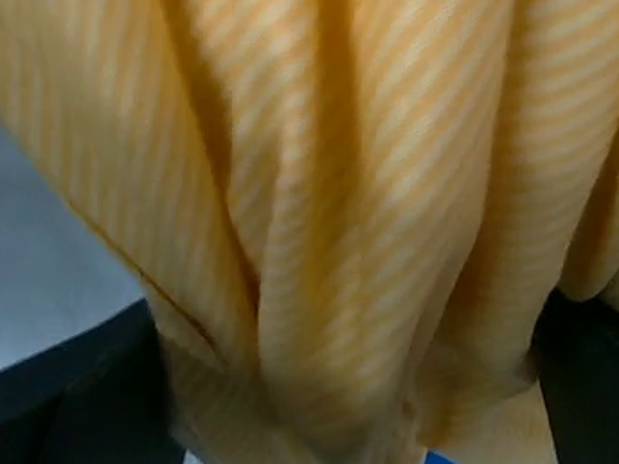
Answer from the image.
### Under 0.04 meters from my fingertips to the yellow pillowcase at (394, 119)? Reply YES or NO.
NO

